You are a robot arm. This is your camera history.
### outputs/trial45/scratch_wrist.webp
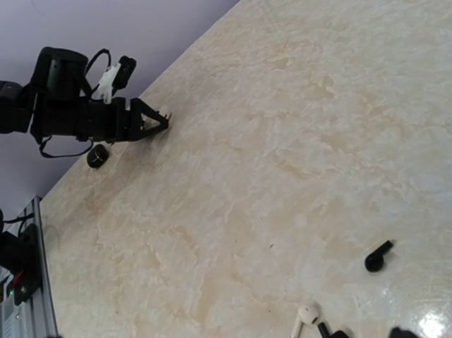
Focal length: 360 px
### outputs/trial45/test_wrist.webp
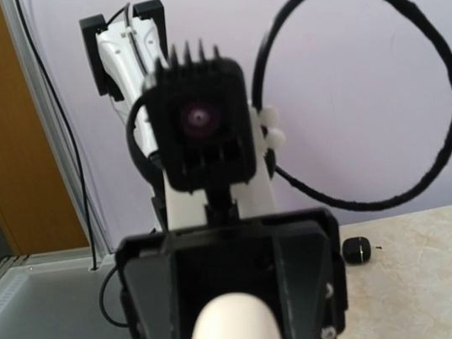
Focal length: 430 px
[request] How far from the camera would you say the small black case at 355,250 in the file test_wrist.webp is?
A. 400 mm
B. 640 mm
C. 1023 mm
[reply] B
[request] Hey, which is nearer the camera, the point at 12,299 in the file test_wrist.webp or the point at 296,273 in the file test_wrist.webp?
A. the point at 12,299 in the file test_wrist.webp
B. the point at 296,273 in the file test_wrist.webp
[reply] B
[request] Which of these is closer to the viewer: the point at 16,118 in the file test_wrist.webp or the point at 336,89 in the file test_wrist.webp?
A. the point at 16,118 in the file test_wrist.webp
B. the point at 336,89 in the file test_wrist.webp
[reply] B
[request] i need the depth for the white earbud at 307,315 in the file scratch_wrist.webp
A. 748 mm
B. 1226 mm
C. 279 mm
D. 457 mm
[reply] C
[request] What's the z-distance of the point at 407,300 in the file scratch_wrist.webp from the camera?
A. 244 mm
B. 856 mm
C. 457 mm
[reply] A
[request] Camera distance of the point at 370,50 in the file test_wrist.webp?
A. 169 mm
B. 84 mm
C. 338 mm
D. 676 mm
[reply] D
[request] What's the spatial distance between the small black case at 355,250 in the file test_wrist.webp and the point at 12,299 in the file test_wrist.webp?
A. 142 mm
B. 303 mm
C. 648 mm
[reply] C
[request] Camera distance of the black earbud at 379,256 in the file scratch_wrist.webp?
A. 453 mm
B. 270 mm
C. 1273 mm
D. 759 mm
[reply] B
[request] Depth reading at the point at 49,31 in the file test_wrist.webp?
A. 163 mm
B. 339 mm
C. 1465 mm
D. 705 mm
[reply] D
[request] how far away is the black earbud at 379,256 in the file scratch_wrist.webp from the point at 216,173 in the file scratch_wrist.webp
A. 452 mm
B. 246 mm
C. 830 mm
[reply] B
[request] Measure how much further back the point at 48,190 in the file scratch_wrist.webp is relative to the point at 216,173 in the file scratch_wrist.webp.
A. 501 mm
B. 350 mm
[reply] B
